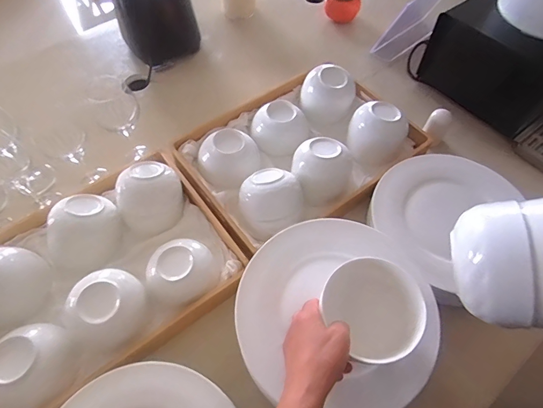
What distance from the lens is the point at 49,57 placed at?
83.0 cm

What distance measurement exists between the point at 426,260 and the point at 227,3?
81.4 cm

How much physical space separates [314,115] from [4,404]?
687 millimetres

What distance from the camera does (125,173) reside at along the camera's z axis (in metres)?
0.614

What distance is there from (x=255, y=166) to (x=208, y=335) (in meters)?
0.308

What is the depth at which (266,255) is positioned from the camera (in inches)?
19.79

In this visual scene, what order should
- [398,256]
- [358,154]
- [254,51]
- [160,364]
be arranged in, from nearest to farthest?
[160,364]
[398,256]
[358,154]
[254,51]

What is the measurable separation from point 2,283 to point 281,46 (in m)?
0.799

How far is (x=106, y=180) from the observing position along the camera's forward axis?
26.38 inches

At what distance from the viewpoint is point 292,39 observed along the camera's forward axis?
38.01 inches

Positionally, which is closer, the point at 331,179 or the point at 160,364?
the point at 160,364

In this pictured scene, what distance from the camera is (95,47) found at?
920mm

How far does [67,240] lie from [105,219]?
6.1 centimetres

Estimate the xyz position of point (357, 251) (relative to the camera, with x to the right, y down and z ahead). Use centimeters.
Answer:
(12.1, 6.7, 52.3)

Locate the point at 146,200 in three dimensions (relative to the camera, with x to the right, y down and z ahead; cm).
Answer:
(-20.4, -0.6, 60.4)

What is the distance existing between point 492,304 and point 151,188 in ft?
1.610

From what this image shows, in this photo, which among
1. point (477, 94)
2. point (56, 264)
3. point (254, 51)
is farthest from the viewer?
point (254, 51)

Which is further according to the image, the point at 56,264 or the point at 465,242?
the point at 56,264

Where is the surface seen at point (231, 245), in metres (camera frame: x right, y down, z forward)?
(-0.064, 0.066, 0.593)

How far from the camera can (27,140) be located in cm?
57.1

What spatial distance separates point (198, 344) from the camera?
0.539 metres

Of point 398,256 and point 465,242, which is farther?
point 398,256

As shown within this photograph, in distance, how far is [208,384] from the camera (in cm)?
46.2
